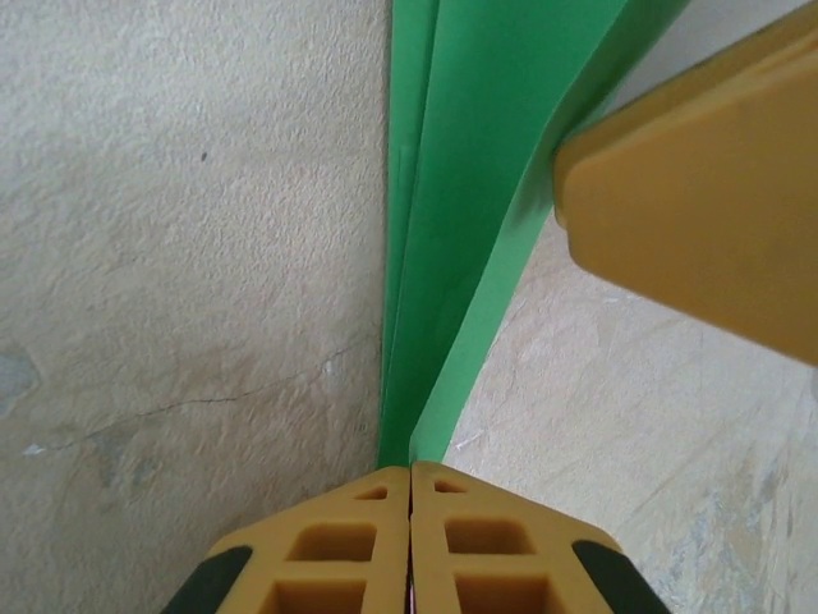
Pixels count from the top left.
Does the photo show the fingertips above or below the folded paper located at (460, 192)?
The fingertips appear below the folded paper located at (460, 192) in the photo.
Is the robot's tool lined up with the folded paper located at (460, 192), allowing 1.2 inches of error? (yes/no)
No
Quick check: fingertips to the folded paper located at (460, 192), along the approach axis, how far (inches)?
Looks like 1.2 inches.
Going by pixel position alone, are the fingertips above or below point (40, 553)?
The fingertips appear above point (40, 553) in the image.
